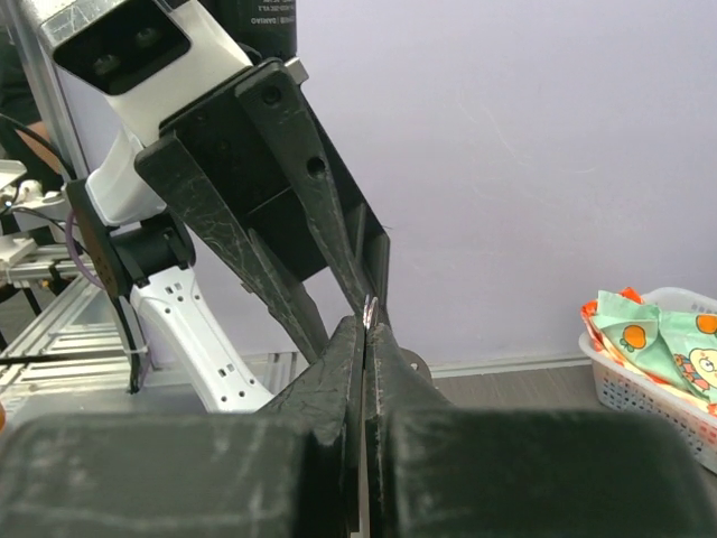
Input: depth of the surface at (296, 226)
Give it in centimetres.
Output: approx. 23.5 cm
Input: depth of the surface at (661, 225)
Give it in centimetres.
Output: approx. 75.7 cm
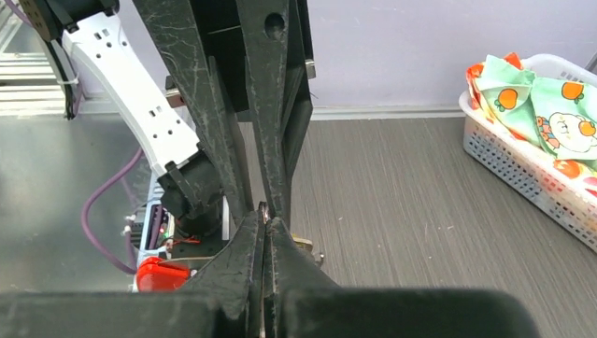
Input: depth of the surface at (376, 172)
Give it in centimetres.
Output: approx. 68.9 cm
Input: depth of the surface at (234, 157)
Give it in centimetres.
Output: approx. 15.6 cm
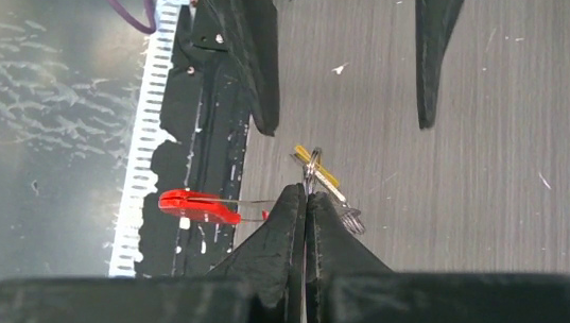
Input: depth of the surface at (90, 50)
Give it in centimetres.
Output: approx. 54.4 cm
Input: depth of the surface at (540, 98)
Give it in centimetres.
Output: approx. 56.7 cm
